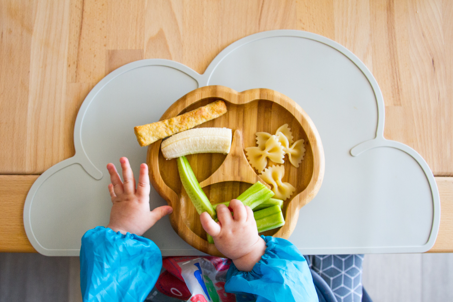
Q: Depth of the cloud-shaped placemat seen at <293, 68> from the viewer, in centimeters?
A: 38.5 centimeters.
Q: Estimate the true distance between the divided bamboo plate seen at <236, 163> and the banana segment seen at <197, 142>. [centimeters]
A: 4.7 centimeters.
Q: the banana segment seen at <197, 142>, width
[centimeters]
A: 2.5 centimeters.
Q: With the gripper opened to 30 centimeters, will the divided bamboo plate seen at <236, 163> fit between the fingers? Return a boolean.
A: True
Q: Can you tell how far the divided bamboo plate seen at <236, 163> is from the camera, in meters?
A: 0.341 meters.
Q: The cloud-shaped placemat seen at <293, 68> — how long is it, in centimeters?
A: 44.8 centimeters.
